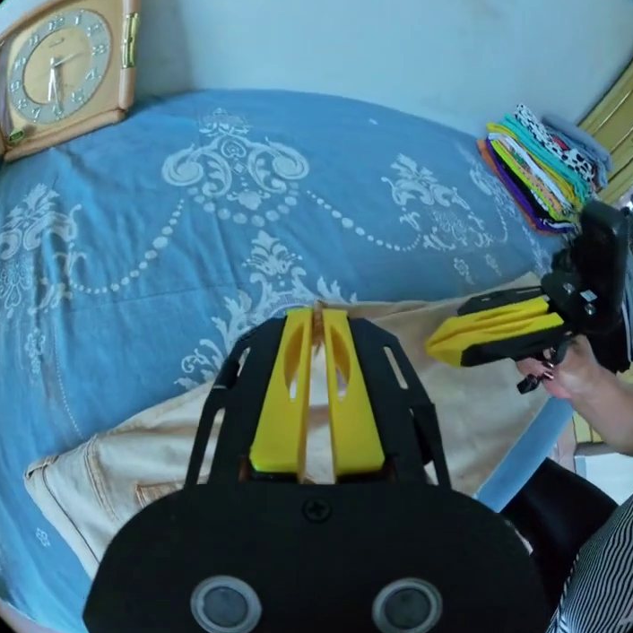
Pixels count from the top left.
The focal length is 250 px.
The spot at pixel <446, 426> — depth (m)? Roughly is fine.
0.38 meters
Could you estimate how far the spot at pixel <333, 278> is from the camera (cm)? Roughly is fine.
45 centimeters
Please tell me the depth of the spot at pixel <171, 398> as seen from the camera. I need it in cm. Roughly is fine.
31 centimeters
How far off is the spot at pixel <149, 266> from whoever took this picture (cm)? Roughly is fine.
36 centimeters
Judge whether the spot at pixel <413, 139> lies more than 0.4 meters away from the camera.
yes
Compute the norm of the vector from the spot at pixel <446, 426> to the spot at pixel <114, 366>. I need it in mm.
543 millimeters
